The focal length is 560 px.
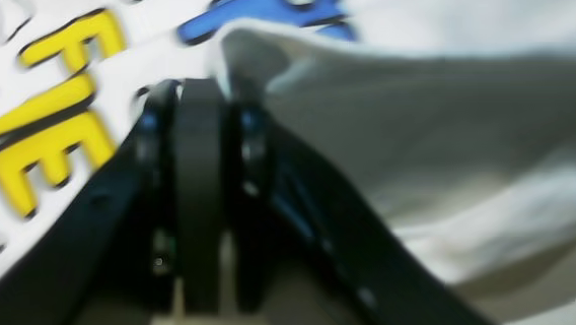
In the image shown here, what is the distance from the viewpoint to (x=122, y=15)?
1.000 ft

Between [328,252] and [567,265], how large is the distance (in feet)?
0.551

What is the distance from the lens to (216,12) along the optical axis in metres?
0.285

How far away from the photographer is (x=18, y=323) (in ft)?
0.195

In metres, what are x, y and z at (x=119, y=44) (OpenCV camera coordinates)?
(-0.093, -0.065, 0.299)

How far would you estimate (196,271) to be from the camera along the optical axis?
0.099 metres

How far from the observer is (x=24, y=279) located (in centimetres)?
6.6

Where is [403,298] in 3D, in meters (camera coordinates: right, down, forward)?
(0.013, 0.016, 0.066)

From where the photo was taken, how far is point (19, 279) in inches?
2.61

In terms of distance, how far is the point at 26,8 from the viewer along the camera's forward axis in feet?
1.077

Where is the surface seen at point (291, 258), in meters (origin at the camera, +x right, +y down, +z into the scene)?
(0.000, 0.014, 0.083)

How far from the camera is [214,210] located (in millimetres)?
95

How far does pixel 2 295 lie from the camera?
64 millimetres
